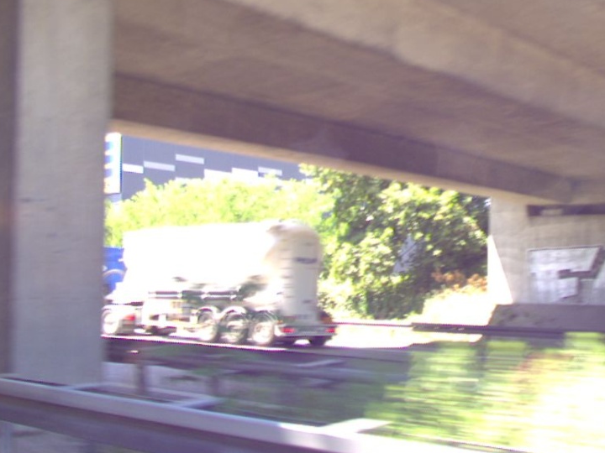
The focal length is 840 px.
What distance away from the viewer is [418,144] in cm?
2458

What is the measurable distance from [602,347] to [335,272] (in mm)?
18097

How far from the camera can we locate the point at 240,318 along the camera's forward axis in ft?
19.6

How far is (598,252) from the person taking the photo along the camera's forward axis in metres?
30.2

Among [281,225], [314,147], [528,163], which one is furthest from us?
[528,163]

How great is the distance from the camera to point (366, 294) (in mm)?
23783

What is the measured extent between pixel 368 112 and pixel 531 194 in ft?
36.2

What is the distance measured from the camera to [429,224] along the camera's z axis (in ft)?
120

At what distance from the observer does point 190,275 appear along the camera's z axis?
6096 millimetres

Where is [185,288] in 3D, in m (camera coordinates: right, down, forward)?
(-0.82, 0.43, 6.08)

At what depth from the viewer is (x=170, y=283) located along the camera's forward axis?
19.5ft

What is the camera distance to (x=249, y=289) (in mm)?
5972

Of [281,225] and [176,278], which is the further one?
[281,225]

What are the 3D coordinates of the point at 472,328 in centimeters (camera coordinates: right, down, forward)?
(544, 315, 2616)

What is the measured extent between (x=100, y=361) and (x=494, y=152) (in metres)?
18.9

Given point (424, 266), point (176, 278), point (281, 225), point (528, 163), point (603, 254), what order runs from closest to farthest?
point (176, 278)
point (281, 225)
point (528, 163)
point (603, 254)
point (424, 266)

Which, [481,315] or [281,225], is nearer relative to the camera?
[281,225]

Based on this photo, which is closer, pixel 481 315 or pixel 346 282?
pixel 346 282

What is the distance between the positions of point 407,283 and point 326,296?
1556cm

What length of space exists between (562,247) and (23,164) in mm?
26171

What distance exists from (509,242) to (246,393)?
22.6 m

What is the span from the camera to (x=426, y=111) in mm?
20598

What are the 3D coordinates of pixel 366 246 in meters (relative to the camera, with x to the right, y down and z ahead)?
(1.89, 0.56, 23.91)
